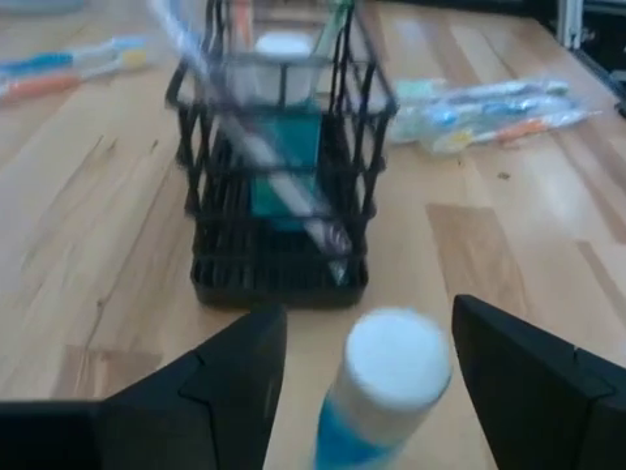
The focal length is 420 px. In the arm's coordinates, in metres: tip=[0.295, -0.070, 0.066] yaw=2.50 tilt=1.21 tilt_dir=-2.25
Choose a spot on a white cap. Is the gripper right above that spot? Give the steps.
White cap: at (399, 367)
Where the gripper would land: (341, 442)
Offset right in the picture ≈ 0.003 m
Offset up in the picture ≈ -0.021 m (measured parallel to the ground, though from here the point appears above the landing spot)
Picture right, in the arm's axes = (cos(yaw), sin(yaw)) = (cos(2.50), sin(2.50)) = (-0.801, 0.598)
Picture up, in the arm's axes = (-sin(yaw), cos(yaw)) = (-0.598, -0.801)
Move = offset right * picture right + offset up * picture up = 0.003 * (-0.801, 0.598) + (-0.021) * (-0.598, -0.801) = (0.010, 0.019) m
Goal = tip + move = (0.295, -0.070) + (0.010, 0.019) = (0.305, -0.051) m
Length of the move = sqrt(0.010^2 + 0.019^2) = 0.021 m
Lined up (within 0.02 m)? 0.021 >= 0.02, so no
